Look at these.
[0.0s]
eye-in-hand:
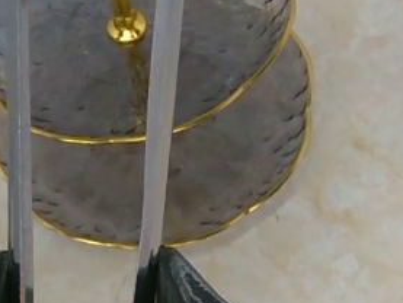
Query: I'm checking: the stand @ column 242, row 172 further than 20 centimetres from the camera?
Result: Yes
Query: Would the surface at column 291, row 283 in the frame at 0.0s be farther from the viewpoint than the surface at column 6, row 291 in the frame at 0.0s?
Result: Yes
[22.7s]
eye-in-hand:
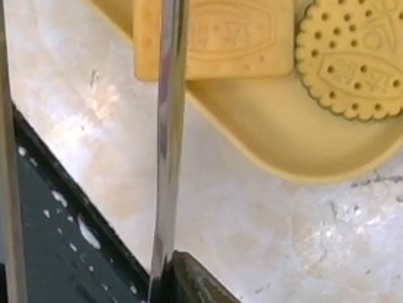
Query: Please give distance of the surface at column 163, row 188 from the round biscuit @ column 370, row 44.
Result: 8.8 centimetres
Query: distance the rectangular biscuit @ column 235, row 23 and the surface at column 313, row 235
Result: 8.5 centimetres
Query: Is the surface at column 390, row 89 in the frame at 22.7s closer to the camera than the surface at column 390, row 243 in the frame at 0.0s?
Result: Yes
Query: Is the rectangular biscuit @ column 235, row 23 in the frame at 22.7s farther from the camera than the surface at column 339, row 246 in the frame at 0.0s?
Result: No
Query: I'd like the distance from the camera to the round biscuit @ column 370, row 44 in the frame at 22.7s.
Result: 22.3 centimetres
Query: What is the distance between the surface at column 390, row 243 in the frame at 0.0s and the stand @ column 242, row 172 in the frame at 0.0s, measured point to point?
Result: 10.7 centimetres
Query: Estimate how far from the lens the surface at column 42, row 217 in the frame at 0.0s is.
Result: 41.9 centimetres
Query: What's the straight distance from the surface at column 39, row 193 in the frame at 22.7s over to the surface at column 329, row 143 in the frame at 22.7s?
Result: 11.2 centimetres
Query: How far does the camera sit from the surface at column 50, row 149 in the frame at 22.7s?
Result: 24.4 centimetres
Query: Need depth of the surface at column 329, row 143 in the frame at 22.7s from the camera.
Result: 23.5 centimetres
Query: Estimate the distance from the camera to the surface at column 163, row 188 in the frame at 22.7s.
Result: 24.1 centimetres
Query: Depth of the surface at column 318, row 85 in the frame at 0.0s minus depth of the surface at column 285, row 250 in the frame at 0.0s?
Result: 7.0 centimetres
